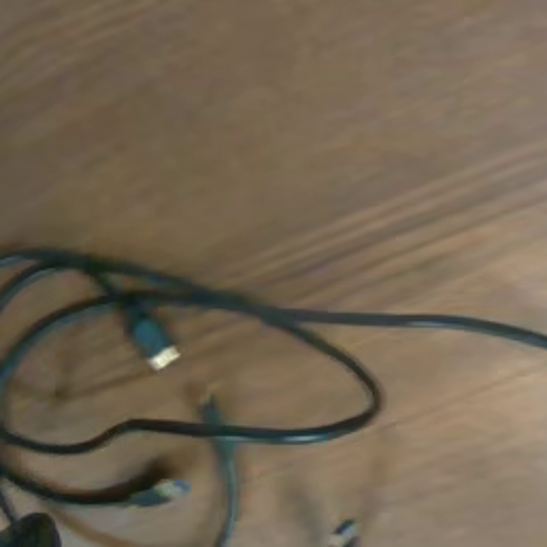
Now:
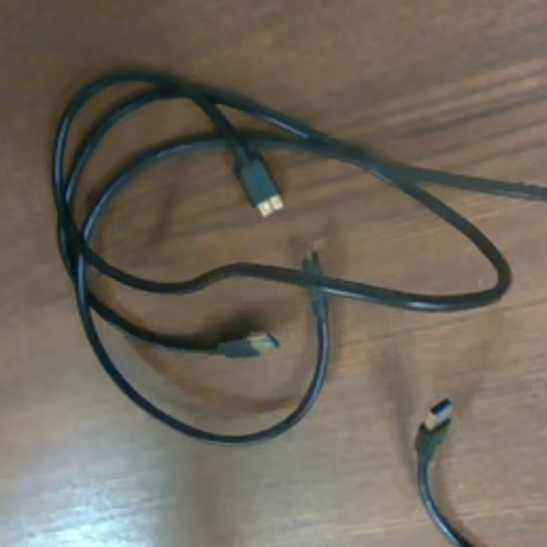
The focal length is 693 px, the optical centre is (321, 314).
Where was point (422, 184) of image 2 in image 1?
[297, 322]
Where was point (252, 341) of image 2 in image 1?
[161, 488]
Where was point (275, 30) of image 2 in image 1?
[150, 202]
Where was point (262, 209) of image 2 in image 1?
[156, 363]
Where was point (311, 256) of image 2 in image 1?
[209, 400]
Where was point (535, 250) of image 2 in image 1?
[406, 369]
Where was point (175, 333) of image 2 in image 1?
[87, 490]
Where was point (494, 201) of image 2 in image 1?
[362, 330]
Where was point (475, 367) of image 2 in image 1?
[374, 483]
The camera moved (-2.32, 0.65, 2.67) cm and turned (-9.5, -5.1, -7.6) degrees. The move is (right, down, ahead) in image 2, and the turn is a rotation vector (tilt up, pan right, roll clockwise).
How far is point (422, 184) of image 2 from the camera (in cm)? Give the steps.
In image 1: (297, 322)
Lens distortion: small
Without the rotation = (297, 322) rotated by (9.5, 5.1, 7.6) degrees = (366, 207)
Parallax in x = 366 - 422 = -56 px
Pixels from centre = 366 - 321 = 45 px
Depth = (focal length * move right - pixels from centre * move ahead) / parallax = (693 * (-2.32) - 45 * 2.67) / (-56) = (-1607.76 - 120.15) / (-56) = -1727.91 / (-56) = 30.9 cm
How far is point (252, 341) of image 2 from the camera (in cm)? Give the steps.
In image 1: (161, 488)
Lens distortion: small
Without the rotation = (161, 488) rotated by (9.5, 5.1, 7.6) degrees = (215, 350)
Parallax in x = 215 - 252 = -37 px
Pixels from centre = 215 - 321 = -106 px
Depth = (focal length * move right - pixels from centre * move ahead) / parallax = (693 * (-2.32) - (-106) * 2.67) / (-37) = (-1607.76 - (-283.02)) / (-37) = -1324.74 / (-37) = 35.8 cm
